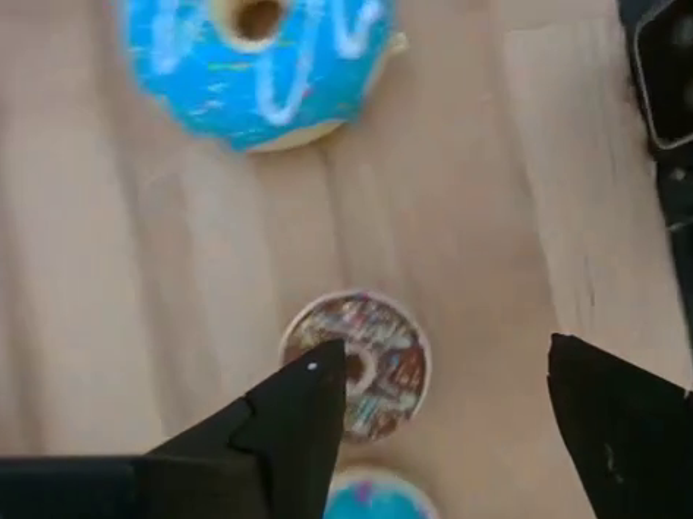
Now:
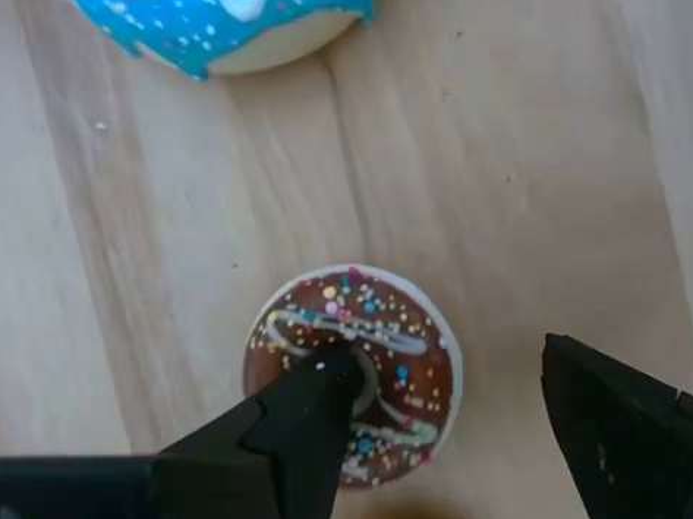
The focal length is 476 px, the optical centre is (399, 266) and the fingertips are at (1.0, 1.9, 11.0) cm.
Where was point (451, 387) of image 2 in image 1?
[425, 370]
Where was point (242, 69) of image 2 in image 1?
[267, 149]
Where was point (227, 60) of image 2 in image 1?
[258, 147]
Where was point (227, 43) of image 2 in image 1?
[262, 138]
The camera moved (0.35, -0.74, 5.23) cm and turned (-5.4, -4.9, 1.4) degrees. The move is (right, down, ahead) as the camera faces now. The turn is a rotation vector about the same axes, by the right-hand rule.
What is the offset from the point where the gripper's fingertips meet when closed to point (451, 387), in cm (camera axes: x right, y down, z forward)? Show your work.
Same point in image 1: (425, 370)
Lens distortion: small
Without the rotation = (425, 370) rotated by (5.4, 4.9, -1.4) degrees = (467, 323)
Shift in y = 323 - 387 = -64 px
Pixels from centre = 323 - 266 = 57 px
Depth = (focal length * move down - pixels from centre * move ahead) / shift = (476 * (-0.74) - 57 * 5.23) / (-64) = (-352.24 - 298.11) / (-64) = -650.35 / (-64) = 10.2 cm
Right of the camera = (x - centre x) * depth / focal length = (451 - 399) * 10.2 / 476 = 1.1 cm
Down from the camera = (y - centre y) * depth / focal length = (387 - 266) * 10.2 / 476 = 2.6 cm
Offset = (right, down, depth) - fingertips = (1.1, 2.6, 10.2) - (1.0, 1.9, 11.0) = (0.1, 0.7, -0.8) cm
Between the fingers? yes
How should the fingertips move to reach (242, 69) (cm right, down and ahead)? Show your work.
Same point in image 1: (267, 149)
Lens distortion: small
Without the rotation = (267, 149) rotated by (5.4, 4.9, -1.4) degrees = (304, 106)
Shift in x = 304 - 242 = 62 px
Pixels from centre = 304 - 399 = -95 px
Depth = (focal length * move right - pixels from centre * move ahead) / shift = (476 * 0.35 - (-95) * 5.23) / 62 = (166.6 - (-496.85)) / 62 = 663.45 / 62 = 10.7 cm
Right of the camera = (x - centre x) * depth / focal length = (242 - 399) * 10.7 / 476 = -3.5 cm
Down from the camera = (y - centre y) * depth / focal length = (69 - 266) * 10.7 / 476 = -4.4 cm
Offset = (right, down, depth) - fingertips = (-3.5, -4.4, 10.7) - (1.0, 1.9, 11.0) = (-4.5, -6.3, -0.3) cm
Between the fingers? no
